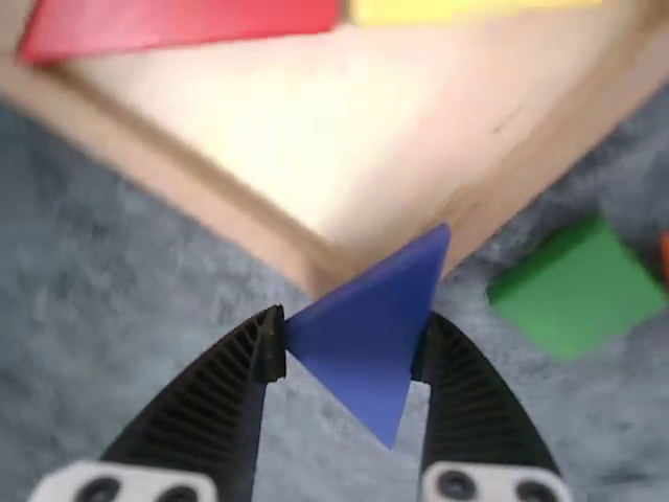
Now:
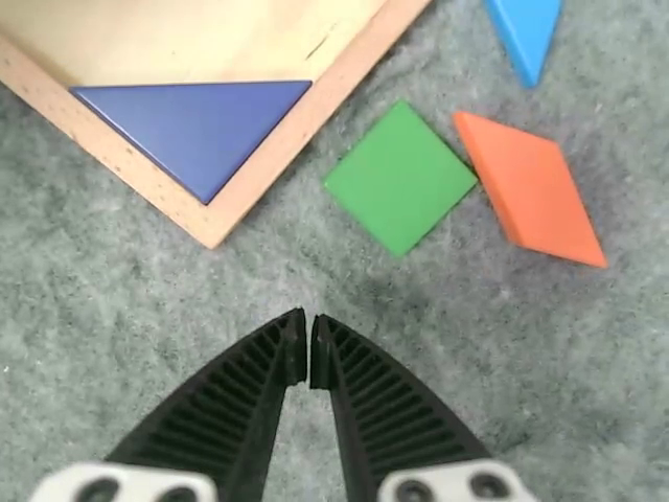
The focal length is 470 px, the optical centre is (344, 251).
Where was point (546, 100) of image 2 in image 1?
out of view
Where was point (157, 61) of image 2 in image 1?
[317, 189]
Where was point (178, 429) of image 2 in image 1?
on the gripper
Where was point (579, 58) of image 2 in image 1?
out of view
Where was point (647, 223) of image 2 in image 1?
out of view
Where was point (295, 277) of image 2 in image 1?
hidden
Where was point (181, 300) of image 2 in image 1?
hidden
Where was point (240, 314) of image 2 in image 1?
hidden
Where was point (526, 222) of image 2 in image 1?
out of view
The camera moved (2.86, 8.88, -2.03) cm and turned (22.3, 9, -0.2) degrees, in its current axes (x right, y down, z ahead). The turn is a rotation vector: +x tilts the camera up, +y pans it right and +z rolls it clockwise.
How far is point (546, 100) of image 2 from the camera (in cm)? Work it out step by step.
Match in image 1: out of view, so can't triangulate
Estimated depth ≈ 16.0 cm
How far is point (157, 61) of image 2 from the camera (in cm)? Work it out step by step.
Match in image 1: (317, 189)
Lens distortion: small
With the camera's turn undone = (317, 189) rotated by (-22.3, -9, 0.2) degrees = (239, 376)
Disparity in y = 376 - 61 = 315 px
Pixels from centre = 376 - 251 = 125 px
Depth = (focal length · move down - pixels from centre · move ahead) / disparity = (470 · 8.88 - 125 · (-2.03)) / 315 = (4173.6 - (-253.75)) / 315 = 4427.35 / 315 = 14.1 cm
